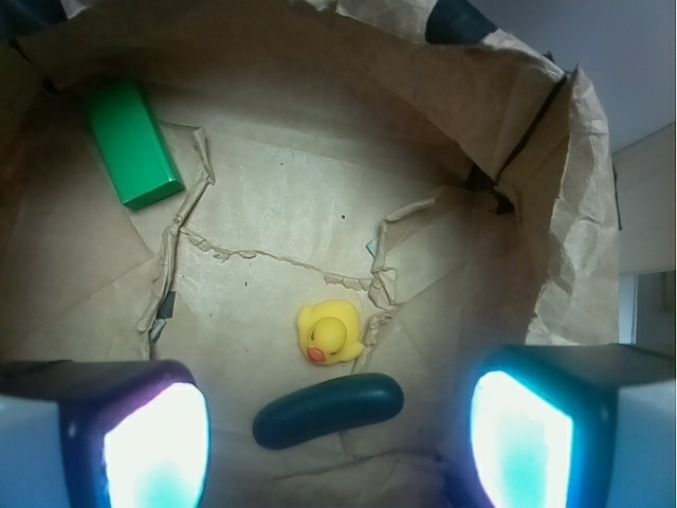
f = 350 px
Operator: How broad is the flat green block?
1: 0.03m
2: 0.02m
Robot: 1
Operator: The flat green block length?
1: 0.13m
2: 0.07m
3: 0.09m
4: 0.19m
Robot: 2
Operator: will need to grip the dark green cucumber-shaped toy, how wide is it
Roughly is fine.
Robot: 0.02m
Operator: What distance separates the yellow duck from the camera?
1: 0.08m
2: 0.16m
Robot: 2
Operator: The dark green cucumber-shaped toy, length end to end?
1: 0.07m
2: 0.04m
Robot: 1
